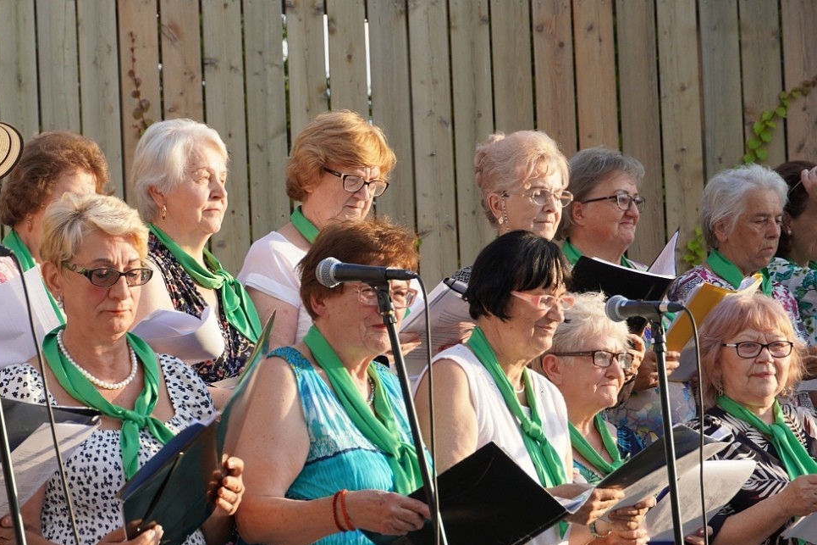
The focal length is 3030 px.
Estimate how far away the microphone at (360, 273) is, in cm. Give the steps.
Edge pixels: (315, 272), (415, 272)
Actual size parallel to the image plane ≈ 24.2 cm
Apparent size = 415 − 315 = 100 px
Distance from the camera = focal length × actual size / apparent size = 3030 × 24.2 / 100 = 733.3 cm
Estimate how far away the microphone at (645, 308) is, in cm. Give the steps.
Edge pixels: (605, 308), (685, 308)
Actual size parallel to the image plane ≈ 22.0 cm
Apparent size = 685 − 605 = 80 px
Distance from the camera = focal length × actual size / apparent size = 3030 × 22.0 / 80 = 833.2 cm
